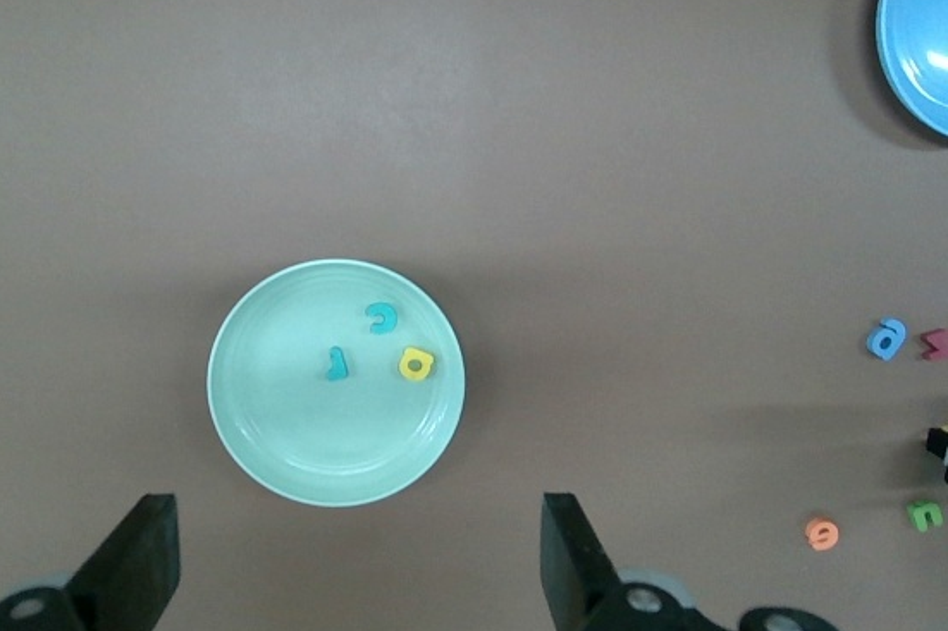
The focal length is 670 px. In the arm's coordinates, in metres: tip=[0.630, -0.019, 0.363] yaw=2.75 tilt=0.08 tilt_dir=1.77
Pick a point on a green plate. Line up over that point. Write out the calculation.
Green plate: pixel (319, 434)
Spot straight below the gripper: (368, 271)
Offset right in the image ≈ -0.043 m
Offset up in the image ≈ -0.132 m
Image right, in the arm's axes = (cos(yaw), sin(yaw)) = (cos(2.75), sin(2.75)) = (-0.924, 0.382)
Image up, in the arm's axes = (-sin(yaw), cos(yaw)) = (-0.382, -0.924)
Move = offset right × image right + offset up × image up = -0.043 × (-0.924, 0.382) + (-0.132) × (-0.382, -0.924) = (0.090, 0.106) m
Goal = tip + move = (0.630, -0.019) + (0.090, 0.106) = (0.720, 0.087) m
Length of the move = √(0.090² + 0.106²) = 0.139 m
Lined up before the move (within 0.02 m)? 0.139 ≥ 0.02, so no
